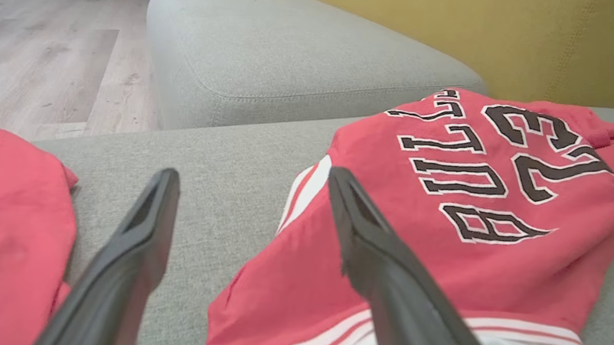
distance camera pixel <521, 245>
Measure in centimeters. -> Maybe 22.4 centimeters.
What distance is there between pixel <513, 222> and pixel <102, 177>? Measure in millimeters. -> It's about 272 millimeters.
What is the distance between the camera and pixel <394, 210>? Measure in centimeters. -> Around 21.3 centimeters.
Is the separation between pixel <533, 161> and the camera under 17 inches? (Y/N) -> Y
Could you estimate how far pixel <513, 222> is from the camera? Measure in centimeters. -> 24.7 centimeters from the camera.
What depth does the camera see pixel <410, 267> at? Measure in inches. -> 3.0 inches from the camera.
